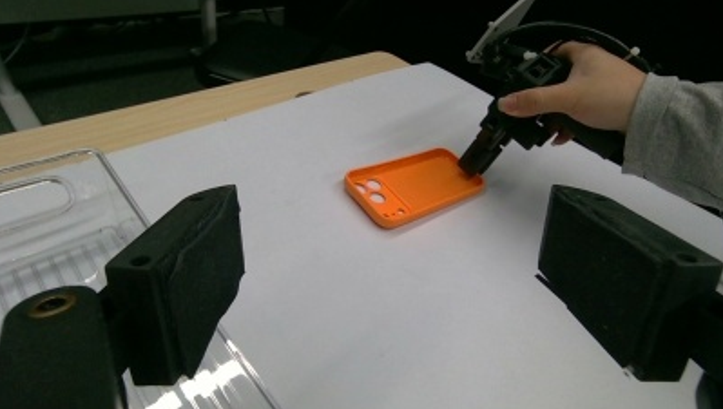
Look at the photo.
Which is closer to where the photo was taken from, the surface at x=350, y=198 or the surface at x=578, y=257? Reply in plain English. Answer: That would be the surface at x=578, y=257.
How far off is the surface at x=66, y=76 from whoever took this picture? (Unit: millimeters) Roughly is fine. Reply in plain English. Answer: I'd estimate 1500 millimeters.
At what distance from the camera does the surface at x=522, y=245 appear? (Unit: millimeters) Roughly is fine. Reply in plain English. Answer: Maybe 384 millimeters.
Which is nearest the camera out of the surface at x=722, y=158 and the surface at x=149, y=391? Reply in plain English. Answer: It looks like the surface at x=149, y=391 is nearer.
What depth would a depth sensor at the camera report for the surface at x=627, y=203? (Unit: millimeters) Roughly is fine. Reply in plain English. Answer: About 483 millimeters from the camera.
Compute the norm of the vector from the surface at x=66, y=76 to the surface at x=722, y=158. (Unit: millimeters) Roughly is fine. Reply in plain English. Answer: Approximately 1905 millimeters.
